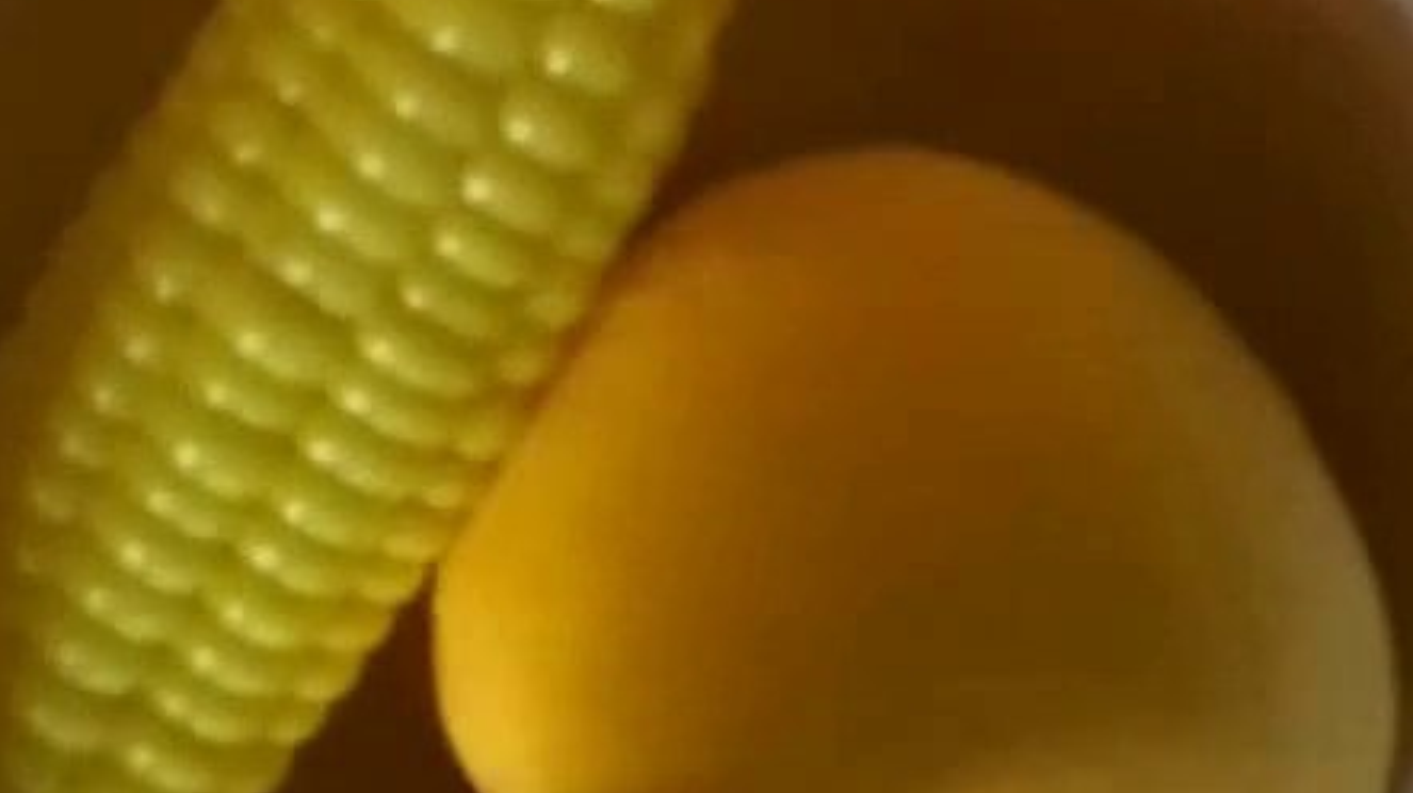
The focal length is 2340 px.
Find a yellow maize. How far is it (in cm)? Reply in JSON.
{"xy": [359, 219], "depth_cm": 14.9}
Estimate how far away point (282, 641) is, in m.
0.17
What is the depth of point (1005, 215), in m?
0.14
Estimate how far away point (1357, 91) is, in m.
0.14
